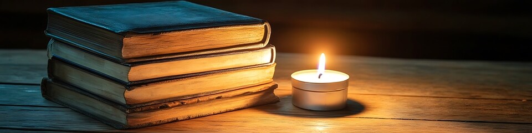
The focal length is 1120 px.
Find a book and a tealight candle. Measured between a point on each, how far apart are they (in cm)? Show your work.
Book: pixel (155, 111), depth ≈ 82.1 cm
Tealight candle: pixel (320, 88), depth ≈ 86.2 cm
Difference in the image plane ≈ 12.3 cm
Depth difference = 86.2 − 82.1 = 4.1 cm
Straight-line distance = √(difference in the image plane² + depth difference²) = √(12.3² + 4.1²) = 13.0 cm
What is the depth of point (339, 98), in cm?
87.5
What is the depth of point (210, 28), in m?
0.834
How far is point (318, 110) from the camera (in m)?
0.875
